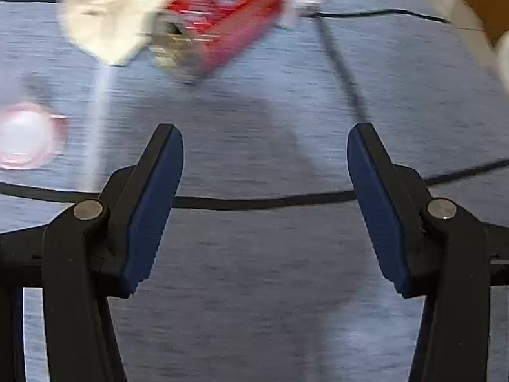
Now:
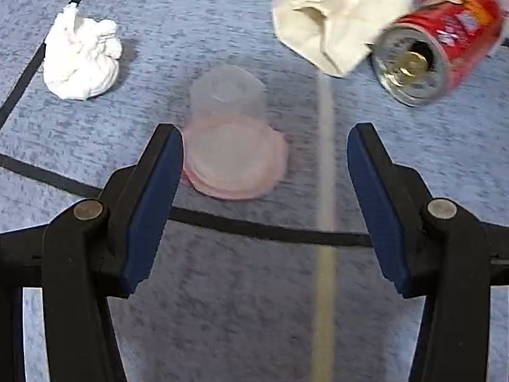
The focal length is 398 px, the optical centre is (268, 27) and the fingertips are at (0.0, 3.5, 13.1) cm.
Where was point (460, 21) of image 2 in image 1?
out of view
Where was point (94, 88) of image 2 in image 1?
out of view
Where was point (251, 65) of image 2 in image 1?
[46, 65]
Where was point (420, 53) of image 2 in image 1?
[177, 33]
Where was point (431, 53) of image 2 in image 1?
[182, 32]
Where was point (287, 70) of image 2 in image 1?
[75, 65]
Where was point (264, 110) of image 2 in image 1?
[51, 99]
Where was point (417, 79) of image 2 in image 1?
[182, 58]
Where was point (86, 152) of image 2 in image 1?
out of view
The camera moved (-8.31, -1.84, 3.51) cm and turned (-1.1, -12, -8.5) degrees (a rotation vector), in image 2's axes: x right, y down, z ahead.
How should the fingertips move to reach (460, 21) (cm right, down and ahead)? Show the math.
In image 1: out of view, so can't triangulate
Depth ≈ 19.8 cm
Right of the camera ≈ 10.4 cm
Down from the camera ≈ -0.3 cm
Offset = (right, down, depth) - fingertips = (10.4, -0.3, 19.8) - (0.0, 3.5, 13.1) = (10.4, -3.8, 6.7) cm
Between the fingers? no
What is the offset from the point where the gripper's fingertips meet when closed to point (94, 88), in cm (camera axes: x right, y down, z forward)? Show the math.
In image 1: out of view, so can't triangulate
Depth ≈ 16.9 cm
Right of the camera ≈ -8.0 cm
Down from the camera ≈ 2.8 cm
Offset = (right, down, depth) - fingertips = (-8.0, 2.8, 16.9) - (0.0, 3.5, 13.1) = (-8.0, -0.7, 3.8) cm
Between the fingers? no
